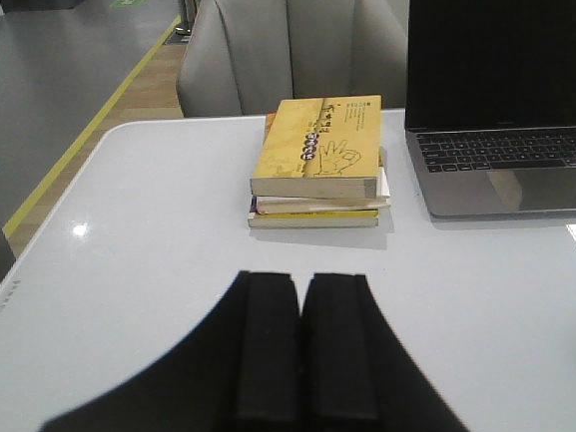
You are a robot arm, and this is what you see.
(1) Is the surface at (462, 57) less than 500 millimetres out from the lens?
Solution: No.
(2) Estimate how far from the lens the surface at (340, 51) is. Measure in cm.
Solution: 102.5 centimetres.
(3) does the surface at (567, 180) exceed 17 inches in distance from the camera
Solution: Yes.
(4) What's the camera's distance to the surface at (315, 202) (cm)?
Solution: 56.4 centimetres.
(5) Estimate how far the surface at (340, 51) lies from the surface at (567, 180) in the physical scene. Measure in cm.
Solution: 57.2 centimetres.
